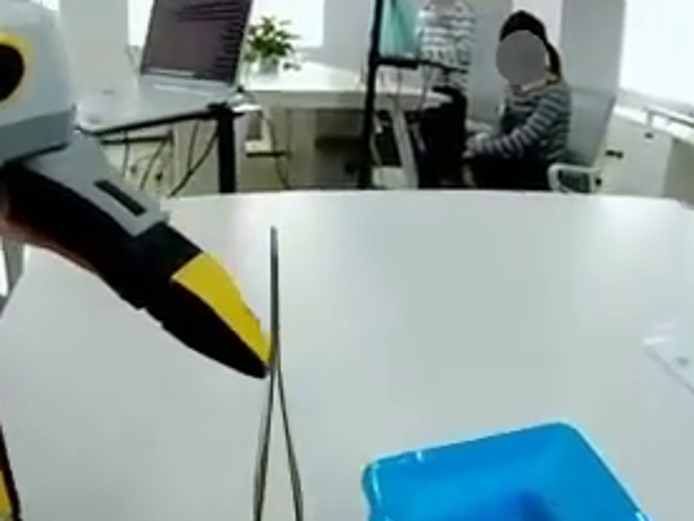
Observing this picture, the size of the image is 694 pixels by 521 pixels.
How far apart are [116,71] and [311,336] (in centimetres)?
418.9

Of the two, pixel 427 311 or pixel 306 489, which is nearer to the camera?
pixel 306 489

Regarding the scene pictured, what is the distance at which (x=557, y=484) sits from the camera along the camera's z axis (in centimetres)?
25.3

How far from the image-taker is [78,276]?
473 millimetres

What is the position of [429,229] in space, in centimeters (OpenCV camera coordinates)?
(10.4, -4.0, 65.8)

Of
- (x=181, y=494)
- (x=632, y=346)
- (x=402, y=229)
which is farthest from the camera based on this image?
(x=402, y=229)

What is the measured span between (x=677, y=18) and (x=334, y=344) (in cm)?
565.7

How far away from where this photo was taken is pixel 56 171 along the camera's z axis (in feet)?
0.604

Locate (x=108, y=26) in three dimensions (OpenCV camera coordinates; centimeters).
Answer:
(-185.7, -194.6, 368.3)

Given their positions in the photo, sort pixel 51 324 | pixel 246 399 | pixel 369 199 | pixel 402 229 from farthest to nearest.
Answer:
pixel 369 199 > pixel 402 229 > pixel 51 324 > pixel 246 399

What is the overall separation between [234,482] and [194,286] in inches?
5.68

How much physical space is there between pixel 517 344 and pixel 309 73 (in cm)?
267.9

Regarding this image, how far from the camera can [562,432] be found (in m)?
0.253

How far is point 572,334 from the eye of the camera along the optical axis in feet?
1.474

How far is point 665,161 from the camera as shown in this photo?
8.633ft

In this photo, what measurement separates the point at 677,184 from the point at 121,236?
3212 mm

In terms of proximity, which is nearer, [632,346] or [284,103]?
[632,346]

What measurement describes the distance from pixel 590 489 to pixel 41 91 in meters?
0.303

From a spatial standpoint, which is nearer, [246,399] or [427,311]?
[246,399]

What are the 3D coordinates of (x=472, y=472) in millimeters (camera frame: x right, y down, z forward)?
(65, 104, 246)

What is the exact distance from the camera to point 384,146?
8.168ft

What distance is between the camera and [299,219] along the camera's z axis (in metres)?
0.656

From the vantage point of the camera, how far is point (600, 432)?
1.078 ft
